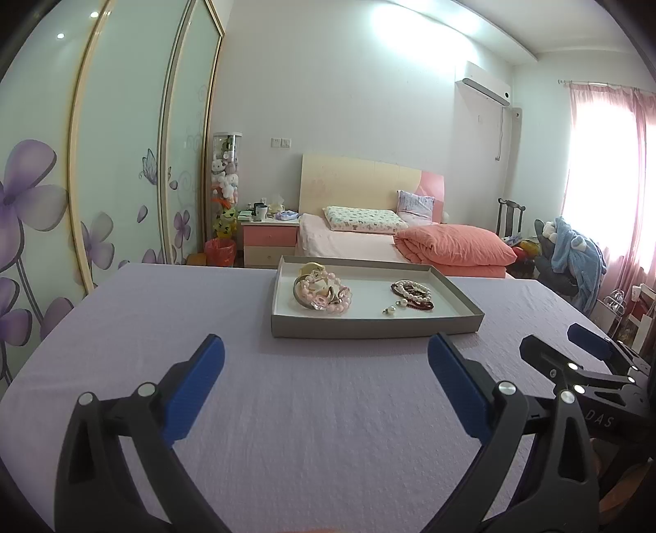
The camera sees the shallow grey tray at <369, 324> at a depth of 0.3 metres.
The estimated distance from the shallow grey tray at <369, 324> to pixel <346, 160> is 2.1 metres.
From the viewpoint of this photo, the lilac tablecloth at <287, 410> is 0.2 metres away.
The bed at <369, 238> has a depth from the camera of 1.8 metres.
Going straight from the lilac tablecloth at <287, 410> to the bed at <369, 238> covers 1.7 metres.
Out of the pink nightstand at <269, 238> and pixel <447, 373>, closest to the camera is pixel <447, 373>.
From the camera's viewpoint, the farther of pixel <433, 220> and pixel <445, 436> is pixel <433, 220>.
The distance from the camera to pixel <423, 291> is 0.5 metres.
